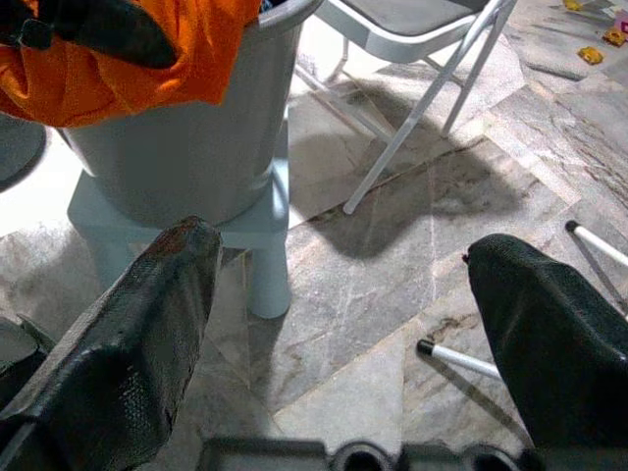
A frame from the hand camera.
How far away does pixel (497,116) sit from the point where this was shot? About 1210 millimetres.
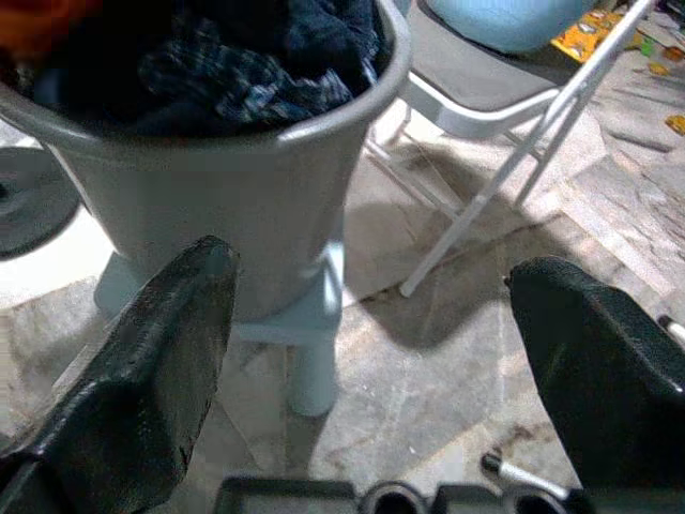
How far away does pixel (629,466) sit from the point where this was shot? About 67 millimetres.
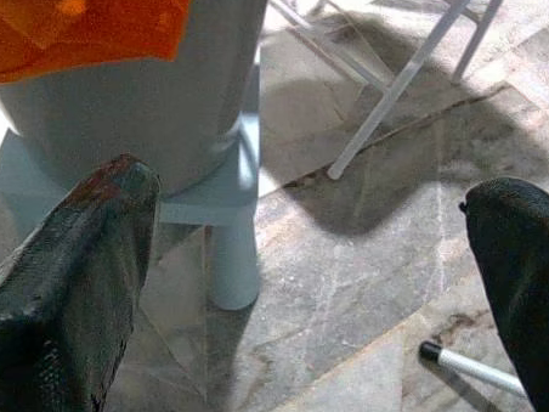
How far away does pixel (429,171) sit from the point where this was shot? About 976 millimetres.
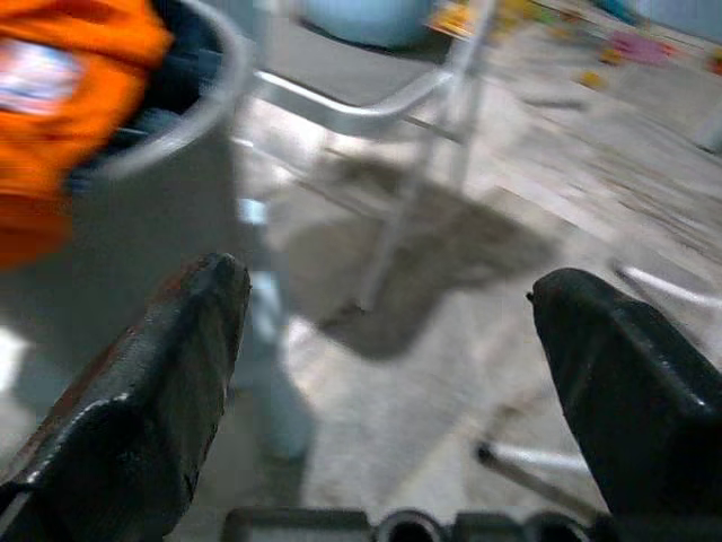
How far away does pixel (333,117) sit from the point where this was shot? About 650 millimetres.
